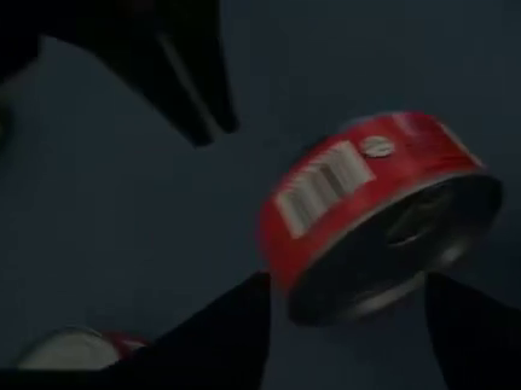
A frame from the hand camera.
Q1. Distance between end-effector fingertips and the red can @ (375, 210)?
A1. Around 0.022 meters to the red can @ (375, 210).

